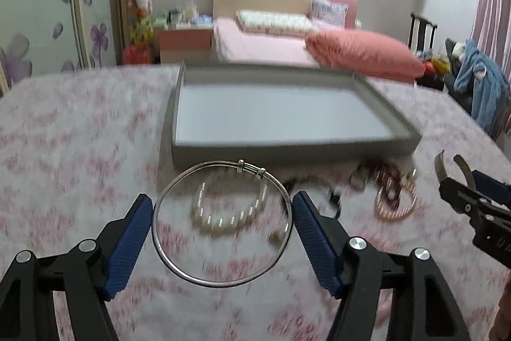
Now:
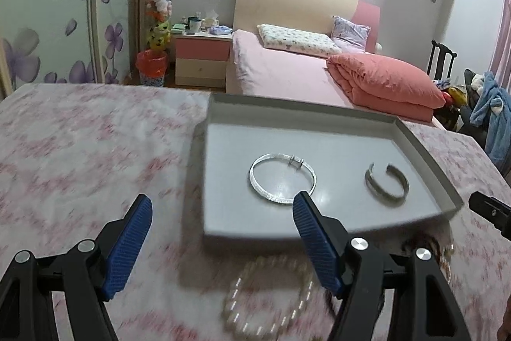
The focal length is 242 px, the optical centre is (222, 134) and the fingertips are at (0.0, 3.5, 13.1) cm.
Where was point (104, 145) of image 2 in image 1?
[98, 109]
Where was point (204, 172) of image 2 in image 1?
[176, 111]
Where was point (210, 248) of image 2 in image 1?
[181, 164]
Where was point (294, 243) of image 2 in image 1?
[246, 152]
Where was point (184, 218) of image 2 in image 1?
[161, 147]
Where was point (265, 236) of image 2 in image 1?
[225, 144]
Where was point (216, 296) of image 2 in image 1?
[185, 200]
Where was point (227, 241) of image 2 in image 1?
[193, 150]
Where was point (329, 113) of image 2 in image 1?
[295, 73]
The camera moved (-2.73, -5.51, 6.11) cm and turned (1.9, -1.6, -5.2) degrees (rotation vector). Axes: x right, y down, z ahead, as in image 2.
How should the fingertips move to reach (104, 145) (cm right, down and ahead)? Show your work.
Match in image 1: (98, 109)
Lens distortion: too large to triangulate
Depth by eye ≈ 26.1 cm
Right of the camera ≈ -14.0 cm
Down from the camera ≈ 1.3 cm
From the fingertips = (right, down, depth) − fingertips = (-14.0, 1.3, 26.1) − (0.0, 3.5, 13.1) = (-14.0, -2.2, 13.0) cm
Between the fingers? no
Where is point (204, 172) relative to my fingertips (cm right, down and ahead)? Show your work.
Match in image 1: (176, 111)
Lens distortion: small
Corrected for the turn = (176, 111) rotated by (-1.9, 1.6, 5.2) degrees = (185, 115)
Disparity in y = 115 − 172 = -57 px
Pixels from centre = 115 − 134 = -19 px
Depth = (focal length × move down − pixels from centre × move ahead) ÷ disparity = (242 × (-5.51) − (-19) × 6.11) ÷ (-57) = (-1333.42 − (-116.09)) ÷ (-57) = -1217.33 ÷ (-57) = 21.4 cm
Right of the camera = (x − centre x) × depth ÷ focal length = (204 − 222) × 21.4 ÷ 242 = -1.6 cm
Down from the camera = (y − centre y) × depth ÷ focal length = (172 − 134) × 21.4 ÷ 242 = 3.4 cm
From the fingertips = (right, down, depth) − fingertips = (-1.6, 3.4, 21.4) − (0.0, 3.5, 13.1) = (-1.6, -0.1, 8.3) cm
Between the fingers? no
